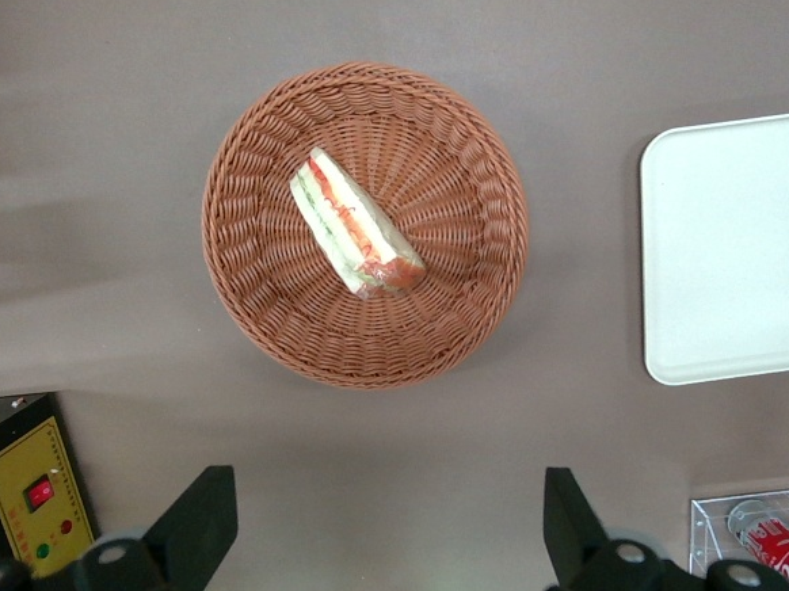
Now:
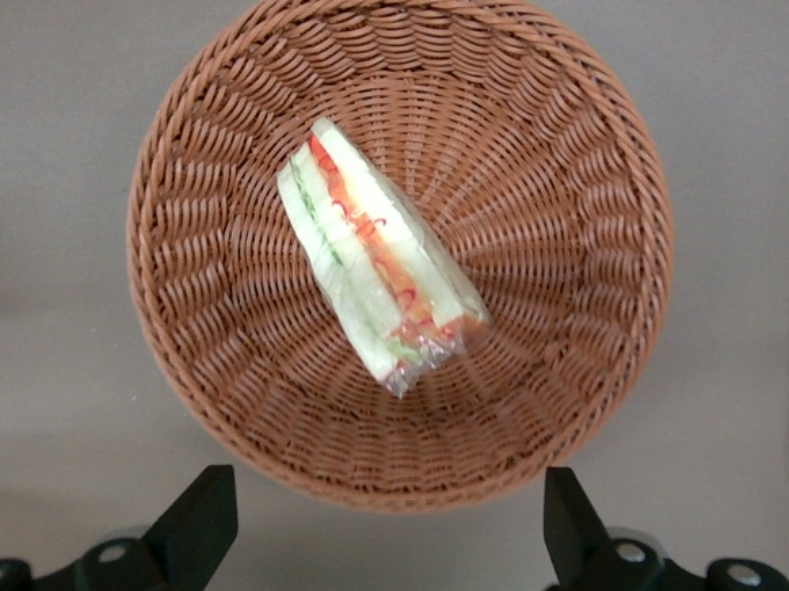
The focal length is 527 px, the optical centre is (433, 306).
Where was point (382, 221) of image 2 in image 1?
[353, 208]
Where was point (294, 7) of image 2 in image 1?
[298, 86]
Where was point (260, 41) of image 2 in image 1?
[279, 105]
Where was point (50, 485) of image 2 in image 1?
[145, 391]
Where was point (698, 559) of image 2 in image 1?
[576, 424]
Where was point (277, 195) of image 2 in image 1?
[289, 194]
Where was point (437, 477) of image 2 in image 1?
[396, 367]
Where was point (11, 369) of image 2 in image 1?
[119, 313]
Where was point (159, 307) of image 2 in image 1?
[221, 265]
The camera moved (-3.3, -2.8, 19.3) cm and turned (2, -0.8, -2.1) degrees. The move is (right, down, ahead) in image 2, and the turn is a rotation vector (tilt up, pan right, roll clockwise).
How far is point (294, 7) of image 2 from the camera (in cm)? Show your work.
In image 1: (298, 86)
Lens distortion: small
Without the rotation = (298, 86) rotated by (-2, 0.8, 2.1) degrees = (315, 103)
Parallax in y = 103 - 7 = 96 px
Pixels from centre = 103 - 306 = -203 px
Depth = (focal length · move down - pixels from centre · move ahead) / parallax = (527 · (-2.8) - (-203) · 19.3) / 96 = (-1475.6 - (-3917.9)) / 96 = 2442.3 / 96 = 25.4 cm
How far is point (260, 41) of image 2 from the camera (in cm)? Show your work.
In image 1: (279, 105)
Lens distortion: small
Without the rotation = (279, 105) rotated by (-2, 0.8, 2.1) degrees = (296, 121)
Parallax in y = 121 - 41 = 80 px
Pixels from centre = 121 - 306 = -185 px
Depth = (focal length · move down - pixels from centre · move ahead) / parallax = (527 · (-2.8) - (-185) · 19.3) / 80 = (-1475.6 - (-3570.5)) / 80 = 2094.9 / 80 = 26.2 cm
